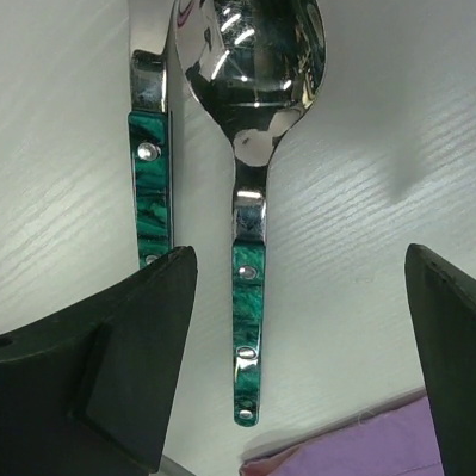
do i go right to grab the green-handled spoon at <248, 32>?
nope
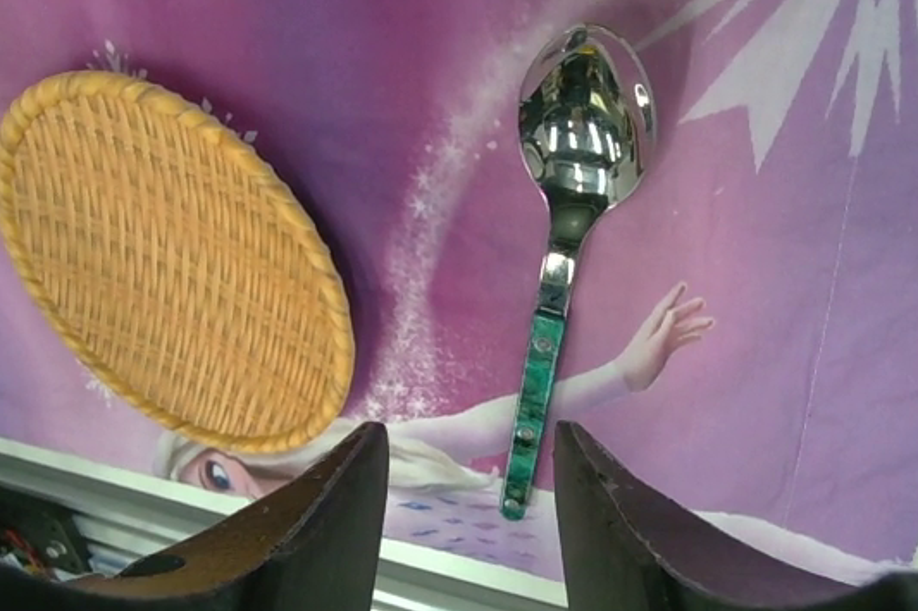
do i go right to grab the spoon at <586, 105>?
yep
